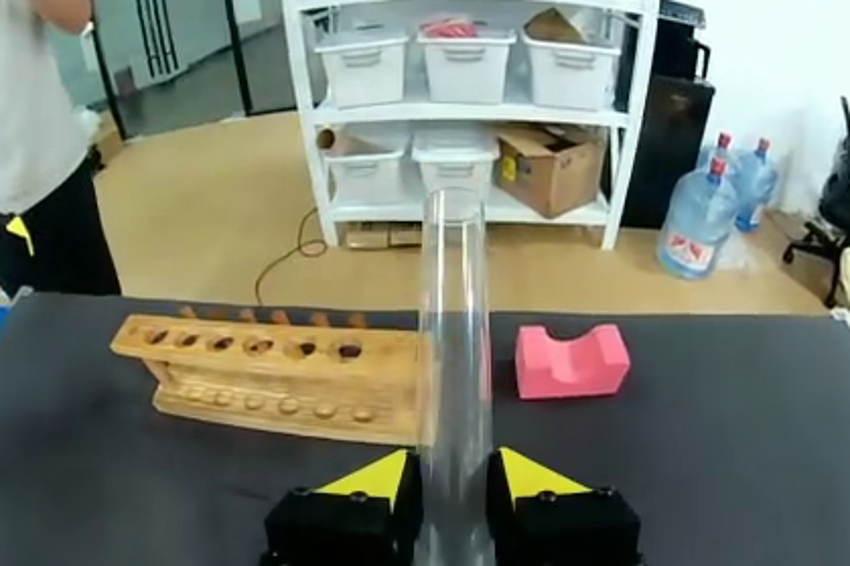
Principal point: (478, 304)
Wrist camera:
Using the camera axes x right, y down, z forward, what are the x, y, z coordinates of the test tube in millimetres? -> -4, 69, 97
